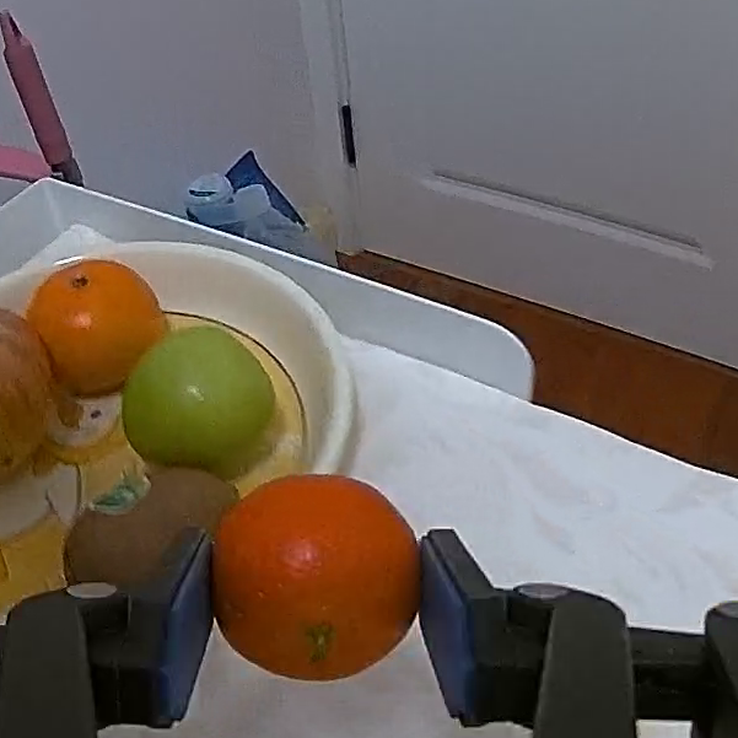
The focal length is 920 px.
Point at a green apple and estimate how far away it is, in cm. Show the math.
Pixel: (198, 402)
Edges: (124, 384), (273, 410)
Size in the image = √((273 − 124)² + (410 − 384)²) = 151 px
True size ≈ 5.4 cm
Distance from the camera = focal length × true size / size in the image = 920 × 5.4 / 151 = 32.9 cm
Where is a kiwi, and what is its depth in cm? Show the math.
Pixel: (123, 534)
Edges: (67, 575), (217, 478)
Size in the image = √((217 − 67)² + (575 − 478)²) = 179 px
True size ≈ 6.0 cm
Distance from the camera = focal length × true size / size in the image = 920 × 6.0 / 179 = 30.8 cm
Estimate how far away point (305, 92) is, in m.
1.46
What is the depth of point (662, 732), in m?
0.24
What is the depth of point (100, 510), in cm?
28.7
